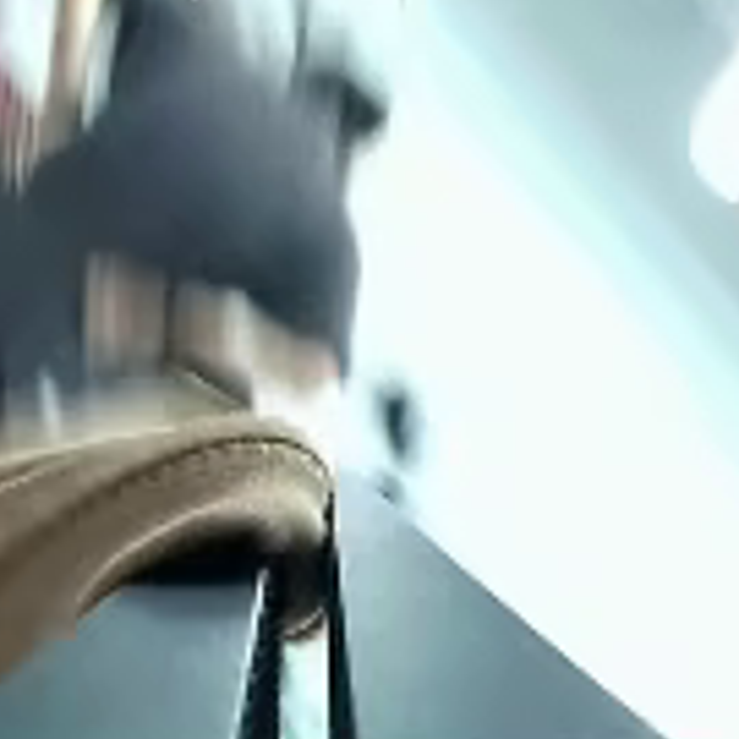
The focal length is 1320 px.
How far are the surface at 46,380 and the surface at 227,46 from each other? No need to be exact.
0.58m

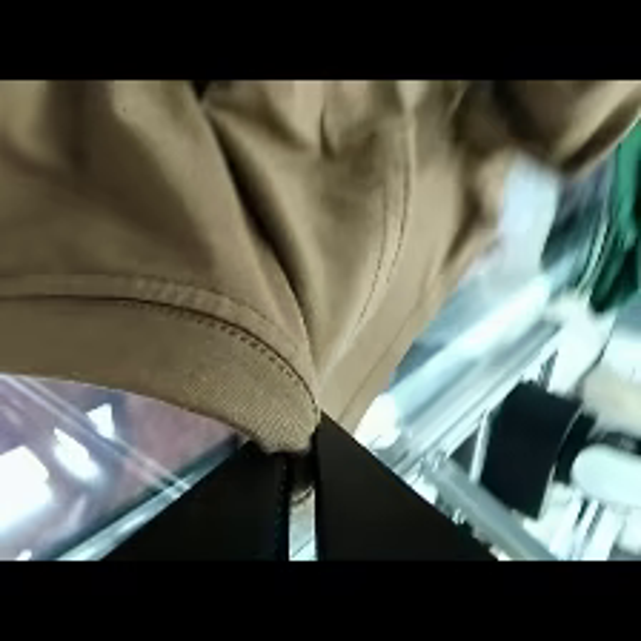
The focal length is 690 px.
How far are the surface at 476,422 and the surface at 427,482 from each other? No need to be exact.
0.12m

